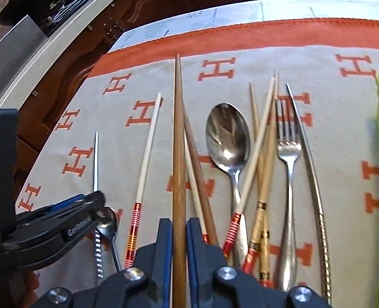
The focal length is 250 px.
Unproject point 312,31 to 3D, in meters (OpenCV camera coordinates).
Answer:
(0.169, -0.168, 0.276)

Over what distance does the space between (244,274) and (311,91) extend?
21.1 cm

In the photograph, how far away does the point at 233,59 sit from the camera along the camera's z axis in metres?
0.299

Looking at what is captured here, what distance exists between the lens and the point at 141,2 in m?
0.717

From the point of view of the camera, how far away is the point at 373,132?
17.4 centimetres

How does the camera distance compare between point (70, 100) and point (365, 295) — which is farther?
point (70, 100)

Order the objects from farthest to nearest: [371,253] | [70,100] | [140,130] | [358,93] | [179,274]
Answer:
[70,100]
[140,130]
[358,93]
[371,253]
[179,274]

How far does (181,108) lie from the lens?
17.5 cm

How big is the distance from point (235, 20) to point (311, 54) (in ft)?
0.547

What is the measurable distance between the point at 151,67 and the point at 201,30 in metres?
0.110

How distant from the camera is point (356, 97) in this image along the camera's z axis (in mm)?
199

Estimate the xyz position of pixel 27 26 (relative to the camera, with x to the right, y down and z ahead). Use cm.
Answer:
(-36.6, -29.8, 41.6)

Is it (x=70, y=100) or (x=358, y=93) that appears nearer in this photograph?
(x=358, y=93)

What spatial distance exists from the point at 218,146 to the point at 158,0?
0.838 metres

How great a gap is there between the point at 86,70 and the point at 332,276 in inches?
24.62

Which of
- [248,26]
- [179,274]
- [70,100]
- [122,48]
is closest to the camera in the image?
[179,274]

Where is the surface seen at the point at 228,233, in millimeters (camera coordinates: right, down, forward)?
(29, 58, 171)

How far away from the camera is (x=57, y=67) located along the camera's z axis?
467 millimetres

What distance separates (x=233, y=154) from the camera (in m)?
0.207

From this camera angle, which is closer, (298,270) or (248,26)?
(298,270)

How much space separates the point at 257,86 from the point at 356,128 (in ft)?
0.382

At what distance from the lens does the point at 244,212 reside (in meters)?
0.186

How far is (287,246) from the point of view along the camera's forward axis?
157 millimetres
